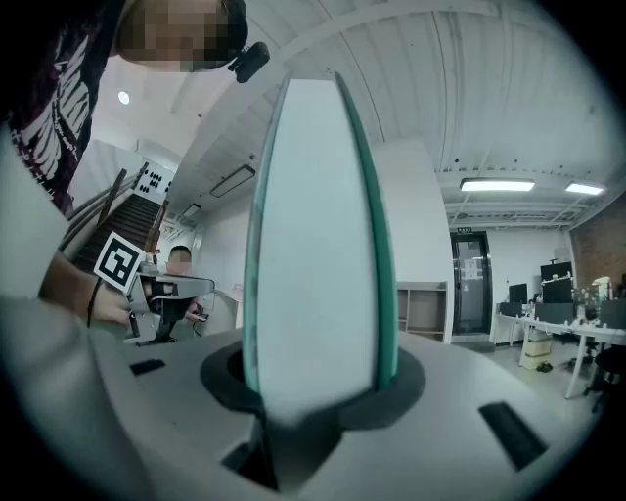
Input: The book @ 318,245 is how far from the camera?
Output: ~6.5 centimetres.
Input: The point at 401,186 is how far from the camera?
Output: ~119.1 centimetres.
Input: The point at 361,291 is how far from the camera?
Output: ~6.1 centimetres.
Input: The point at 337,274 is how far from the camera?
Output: ~6.2 centimetres.
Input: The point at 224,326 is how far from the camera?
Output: ~127.3 centimetres.
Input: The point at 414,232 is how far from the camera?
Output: ~105.0 centimetres.
